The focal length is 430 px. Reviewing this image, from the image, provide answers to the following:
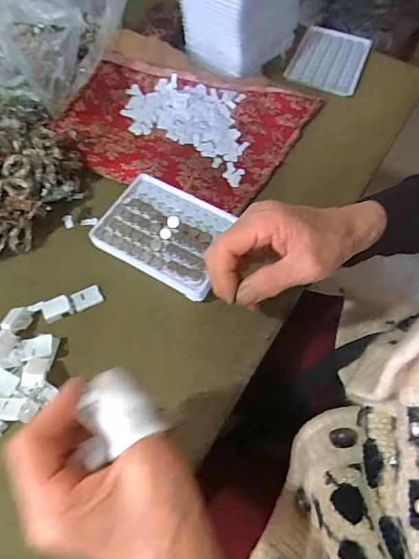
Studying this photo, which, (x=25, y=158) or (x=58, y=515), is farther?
(x=25, y=158)

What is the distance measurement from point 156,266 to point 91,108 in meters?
0.254

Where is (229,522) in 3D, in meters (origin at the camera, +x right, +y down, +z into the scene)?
(0.018, 0.215, 0.382)

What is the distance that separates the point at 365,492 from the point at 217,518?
0.134 m

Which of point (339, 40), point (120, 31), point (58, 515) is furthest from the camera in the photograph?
point (339, 40)

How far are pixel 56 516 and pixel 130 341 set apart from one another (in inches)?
8.45

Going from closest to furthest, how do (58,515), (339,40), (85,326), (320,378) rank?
(58,515)
(85,326)
(320,378)
(339,40)

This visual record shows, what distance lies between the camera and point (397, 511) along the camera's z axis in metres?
0.251

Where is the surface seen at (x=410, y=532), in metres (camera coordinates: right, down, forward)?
(0.107, 0.135, 0.232)

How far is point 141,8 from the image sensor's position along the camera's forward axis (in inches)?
26.64

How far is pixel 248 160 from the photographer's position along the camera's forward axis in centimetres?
50.8

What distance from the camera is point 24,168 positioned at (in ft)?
1.410

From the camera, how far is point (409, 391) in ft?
0.842

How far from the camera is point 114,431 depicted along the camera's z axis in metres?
0.218

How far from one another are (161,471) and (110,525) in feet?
0.107

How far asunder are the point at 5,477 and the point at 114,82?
18.21 inches

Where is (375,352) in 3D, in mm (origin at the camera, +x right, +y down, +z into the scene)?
(128, 57, 335)

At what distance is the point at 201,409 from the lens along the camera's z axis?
0.370 metres

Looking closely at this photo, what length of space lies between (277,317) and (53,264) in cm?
23.0

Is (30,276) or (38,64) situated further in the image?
(38,64)

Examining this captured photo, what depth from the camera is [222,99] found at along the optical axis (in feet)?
1.794

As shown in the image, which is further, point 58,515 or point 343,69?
point 343,69

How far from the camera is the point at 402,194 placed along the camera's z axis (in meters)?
0.396
